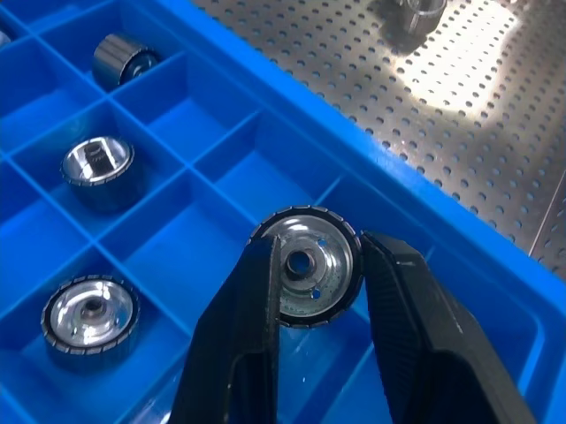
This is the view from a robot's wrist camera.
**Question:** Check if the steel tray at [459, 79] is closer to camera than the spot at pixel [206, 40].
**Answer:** no

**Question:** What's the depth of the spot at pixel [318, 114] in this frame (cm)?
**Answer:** 16.4 cm

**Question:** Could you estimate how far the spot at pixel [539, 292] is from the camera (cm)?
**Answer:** 14.0 cm

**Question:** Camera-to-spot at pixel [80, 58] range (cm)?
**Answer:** 20.6 cm

